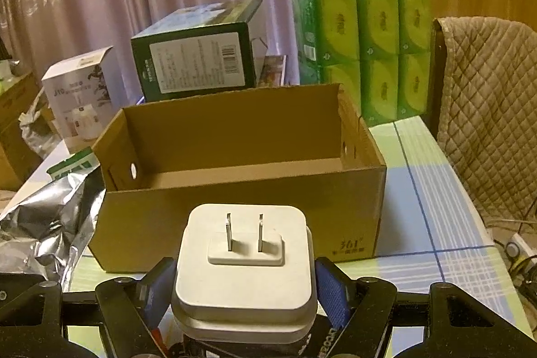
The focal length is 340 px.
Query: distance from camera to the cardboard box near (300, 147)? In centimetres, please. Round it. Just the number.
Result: 52
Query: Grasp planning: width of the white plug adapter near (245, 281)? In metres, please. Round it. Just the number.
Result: 0.05
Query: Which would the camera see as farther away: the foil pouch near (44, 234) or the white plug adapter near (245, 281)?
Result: foil pouch
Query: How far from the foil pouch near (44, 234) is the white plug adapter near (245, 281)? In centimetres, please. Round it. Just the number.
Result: 13
